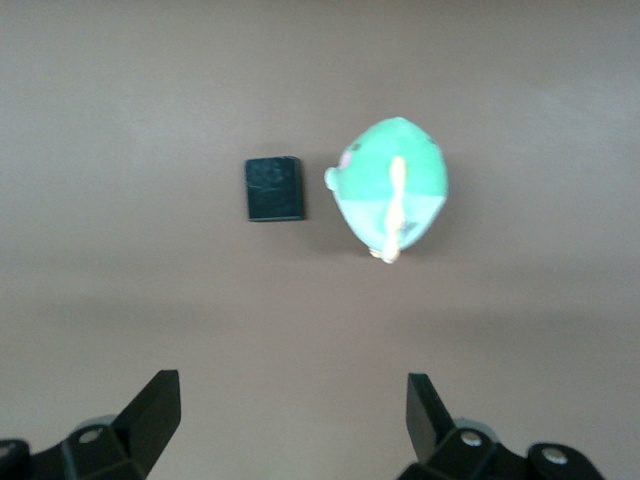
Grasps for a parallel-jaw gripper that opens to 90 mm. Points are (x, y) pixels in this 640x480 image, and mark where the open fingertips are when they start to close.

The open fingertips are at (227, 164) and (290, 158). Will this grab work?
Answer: No

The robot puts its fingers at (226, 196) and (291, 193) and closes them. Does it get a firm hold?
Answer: No

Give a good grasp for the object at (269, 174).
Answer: [[243, 191], [308, 186]]

